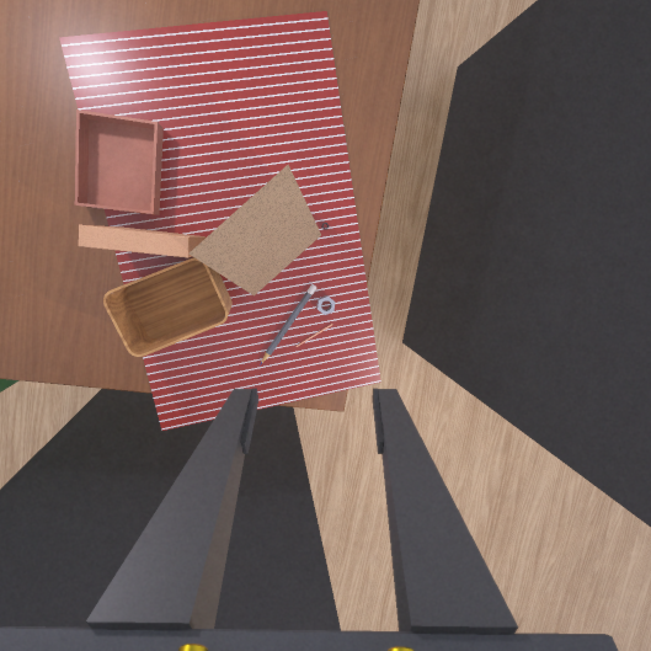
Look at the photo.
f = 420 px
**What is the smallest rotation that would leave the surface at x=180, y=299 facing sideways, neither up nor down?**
Roughly 90 degrees.

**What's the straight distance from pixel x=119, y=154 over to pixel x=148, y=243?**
Roughly 0.196 m.

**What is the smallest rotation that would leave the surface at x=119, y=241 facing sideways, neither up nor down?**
Roughly 90 degrees.

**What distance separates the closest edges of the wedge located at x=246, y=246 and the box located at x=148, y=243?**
Roughly 0.006 m.

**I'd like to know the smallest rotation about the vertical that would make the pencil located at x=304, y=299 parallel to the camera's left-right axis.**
Roughly 55 degrees.

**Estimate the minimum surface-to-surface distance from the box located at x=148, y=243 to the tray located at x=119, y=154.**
Roughly 0.022 m.

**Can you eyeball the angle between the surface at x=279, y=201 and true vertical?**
Roughly 27 degrees.

